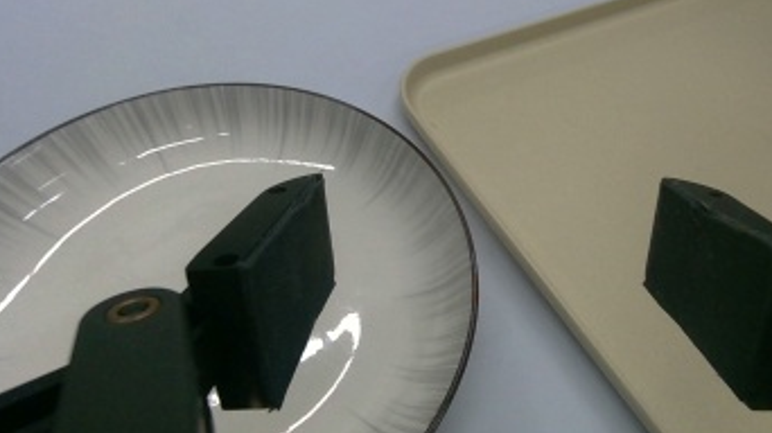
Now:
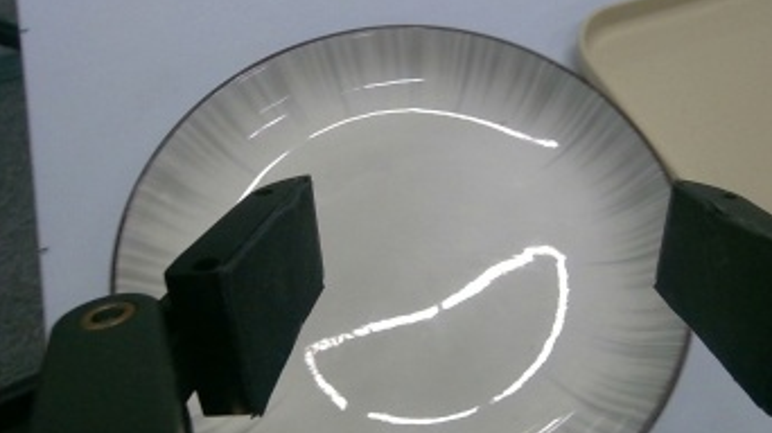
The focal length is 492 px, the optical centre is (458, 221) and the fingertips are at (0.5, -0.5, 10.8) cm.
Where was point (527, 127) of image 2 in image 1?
[345, 170]
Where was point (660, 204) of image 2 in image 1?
[461, 233]
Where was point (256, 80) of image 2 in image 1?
[56, 144]
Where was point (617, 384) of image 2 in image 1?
[401, 409]
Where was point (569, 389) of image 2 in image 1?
[360, 414]
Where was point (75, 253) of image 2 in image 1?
out of view
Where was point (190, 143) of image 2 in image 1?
out of view
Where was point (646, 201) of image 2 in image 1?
[444, 235]
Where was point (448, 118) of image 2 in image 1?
[270, 167]
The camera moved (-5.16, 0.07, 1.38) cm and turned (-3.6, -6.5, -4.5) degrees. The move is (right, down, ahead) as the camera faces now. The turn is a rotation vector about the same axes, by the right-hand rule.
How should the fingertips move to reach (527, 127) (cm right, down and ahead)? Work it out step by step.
Same point in image 1: (345, 170)
Lens distortion: small
Corrected for the turn = (345, 170) rotated by (3.6, 6.5, 4.5) degrees = (407, 133)
Parallax in x = 407 - 527 = -120 px
Pixels from centre = 407 - 458 = -51 px
Depth = (focal length * move right - pixels from centre * move ahead) / parallax = (492 * (-5.16) - (-51) * 1.38) / (-120) = (-2538.72 - (-70.38)) / (-120) = -2468.34 / (-120) = 20.6 cm
Right of the camera = (x - centre x) * depth / focal length = (527 - 458) * 20.6 / 492 = 2.9 cm
Down from the camera = (y - centre y) * depth / focal length = (127 - 221) * 20.6 / 492 = -3.9 cm
Offset = (right, down, depth) - fingertips = (2.9, -3.9, 20.6) - (0.5, -0.5, 10.8) = (2.4, -3.4, 9.8) cm
If I closed now, would that point be between the fingertips? no
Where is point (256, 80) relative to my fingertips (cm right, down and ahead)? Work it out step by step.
Same point in image 1: (56, 144)
Lens distortion: small
Corrected for the turn = (56, 144) rotated by (3.6, 6.5, 4.5) degrees = (145, 92)
Parallax in x = 145 - 256 = -111 px
Pixels from centre = 145 - 458 = -313 px
Depth = (focal length * move right - pixels from centre * move ahead) / parallax = (492 * (-5.16) - (-313) * 1.38) / (-111) = (-2538.72 - (-431.94)) / (-111) = -2106.78 / (-111) = 19.0 cm
Right of the camera = (x - centre x) * depth / focal length = (256 - 458) * 19.0 / 492 = -7.8 cm
Down from the camera = (y - centre y) * depth / focal length = (80 - 221) * 19.0 / 492 = -5.4 cm
Offset = (right, down, depth) - fingertips = (-7.8, -5.4, 19.0) - (0.5, -0.5, 10.8) = (-8.3, -4.9, 8.2) cm
If I closed now, would that point be between the fingertips? no
